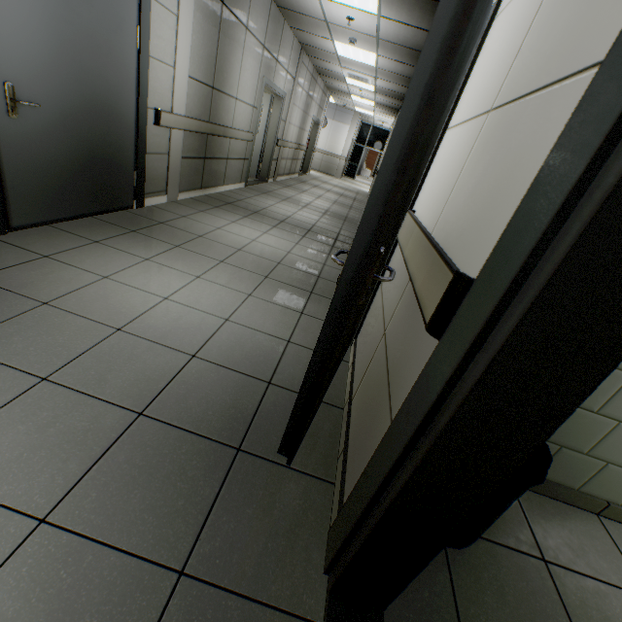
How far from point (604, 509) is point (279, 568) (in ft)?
6.12

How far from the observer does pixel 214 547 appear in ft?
3.67

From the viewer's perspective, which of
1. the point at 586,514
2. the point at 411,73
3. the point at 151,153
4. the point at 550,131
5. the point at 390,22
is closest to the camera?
the point at 550,131

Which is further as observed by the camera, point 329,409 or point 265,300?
point 265,300

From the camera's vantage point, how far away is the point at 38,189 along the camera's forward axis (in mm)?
2668

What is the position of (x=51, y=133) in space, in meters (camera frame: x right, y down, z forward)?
(-2.19, -1.49, 2.62)

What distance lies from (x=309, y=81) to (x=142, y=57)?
26.2ft

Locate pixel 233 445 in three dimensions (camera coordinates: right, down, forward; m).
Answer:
(-0.37, 0.64, 1.49)

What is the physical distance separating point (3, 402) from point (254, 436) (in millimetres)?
1096

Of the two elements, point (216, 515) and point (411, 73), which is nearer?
point (216, 515)

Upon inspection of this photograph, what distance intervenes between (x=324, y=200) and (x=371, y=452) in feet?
28.5

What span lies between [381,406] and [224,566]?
78 centimetres

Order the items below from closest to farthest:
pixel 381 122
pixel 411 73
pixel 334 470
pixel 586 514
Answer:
pixel 334 470, pixel 586 514, pixel 411 73, pixel 381 122

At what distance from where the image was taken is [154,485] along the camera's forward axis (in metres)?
1.24

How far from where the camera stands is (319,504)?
1358mm

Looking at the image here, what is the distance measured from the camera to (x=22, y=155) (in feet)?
8.07

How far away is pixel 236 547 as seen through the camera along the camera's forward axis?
3.73ft

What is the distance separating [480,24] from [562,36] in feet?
1.83

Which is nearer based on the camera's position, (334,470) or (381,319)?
(334,470)

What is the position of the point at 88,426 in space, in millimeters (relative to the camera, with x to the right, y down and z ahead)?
(-977, 507, 1368)

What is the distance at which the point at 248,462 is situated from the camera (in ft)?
4.71

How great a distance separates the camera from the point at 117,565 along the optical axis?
3.29 feet

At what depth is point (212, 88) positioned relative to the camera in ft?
15.5
